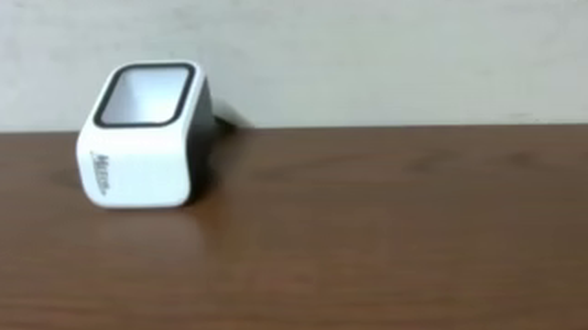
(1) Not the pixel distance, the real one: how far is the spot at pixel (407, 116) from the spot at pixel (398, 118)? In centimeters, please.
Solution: 1.0 cm
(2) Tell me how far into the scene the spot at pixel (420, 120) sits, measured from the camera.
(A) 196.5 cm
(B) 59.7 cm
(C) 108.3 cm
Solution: (B)
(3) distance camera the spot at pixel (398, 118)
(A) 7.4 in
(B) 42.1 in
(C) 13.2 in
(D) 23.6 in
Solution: (D)
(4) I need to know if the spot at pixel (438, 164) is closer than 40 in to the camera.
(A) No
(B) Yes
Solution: (B)
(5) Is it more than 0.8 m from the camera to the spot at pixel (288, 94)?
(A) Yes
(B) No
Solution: (B)
